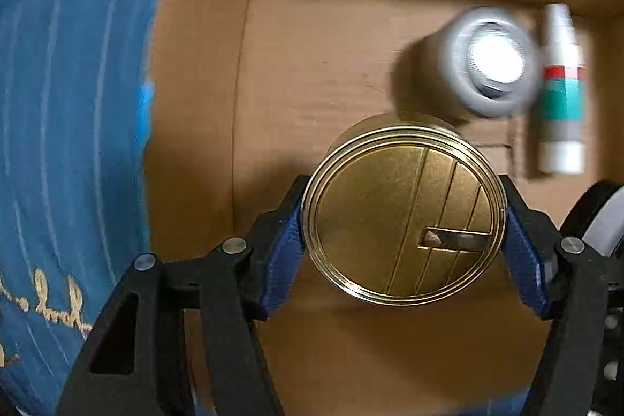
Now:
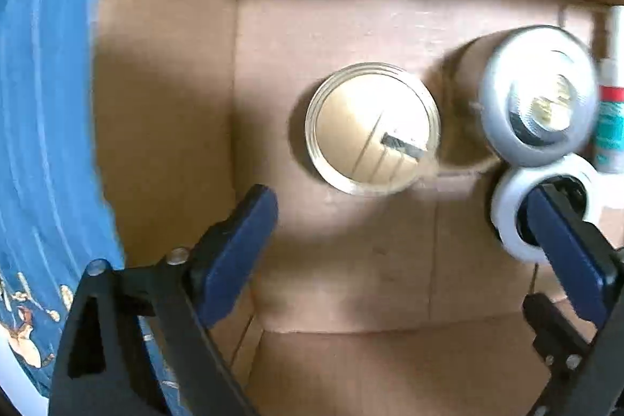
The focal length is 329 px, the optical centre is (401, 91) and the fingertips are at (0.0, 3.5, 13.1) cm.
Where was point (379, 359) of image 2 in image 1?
[362, 336]
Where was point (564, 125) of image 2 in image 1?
[513, 78]
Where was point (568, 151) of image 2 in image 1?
[516, 105]
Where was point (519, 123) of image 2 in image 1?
[475, 79]
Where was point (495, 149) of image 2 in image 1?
[456, 103]
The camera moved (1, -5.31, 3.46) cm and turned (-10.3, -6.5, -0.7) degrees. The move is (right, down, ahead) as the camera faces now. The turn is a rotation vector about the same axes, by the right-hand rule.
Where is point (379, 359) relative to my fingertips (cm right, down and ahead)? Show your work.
Match in image 1: (362, 336)
Lens distortion: too large to triangulate
Depth by eye ≈ 15.4 cm
Right of the camera ≈ -1.4 cm
Down from the camera ≈ 16.7 cm
Offset = (right, down, depth) − fingertips = (-1.4, 16.7, 15.4) − (0.0, 3.5, 13.1) = (-1.4, 13.2, 2.3) cm
Between the fingers? no
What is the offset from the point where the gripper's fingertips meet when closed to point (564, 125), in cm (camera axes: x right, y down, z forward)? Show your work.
Match in image 1: (513, 78)
Lens distortion: significant, but it mostly cancels in the depth
With the camera's turn undone = (513, 78) rotated by (10.3, 6.5, 0.7) degrees = (560, 17)
Parallax in y = 17 − 125 = -108 px
Pixels from centre = 17 − 91 = -74 px
Depth = (focal length × move down − pixels from centre × move ahead) / parallax = (329 × (-5.31) − (-74) × 3.46) / (-108) = (-1746.99 − (-256.04)) / (-108) = -1490.95 / (-108) = 13.8 cm
Right of the camera ≈ 7.6 cm
Down from the camera ≈ 1.6 cm
Offset = (right, down, depth) − fingertips = (7.6, 1.6, 13.8) − (0.0, 3.5, 13.1) = (7.6, -1.9, 0.7) cm
Between the fingers? no
